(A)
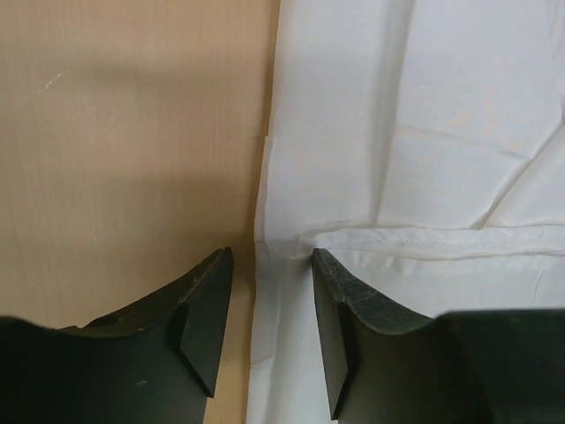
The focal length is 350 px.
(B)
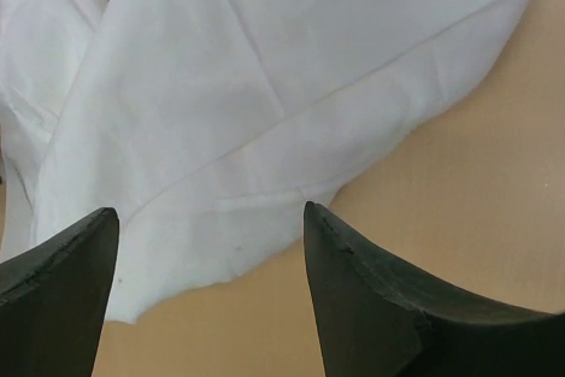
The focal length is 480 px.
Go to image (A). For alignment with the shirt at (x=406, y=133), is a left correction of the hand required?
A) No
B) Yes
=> A)
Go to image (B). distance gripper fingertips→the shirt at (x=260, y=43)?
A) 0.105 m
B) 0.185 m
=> A)
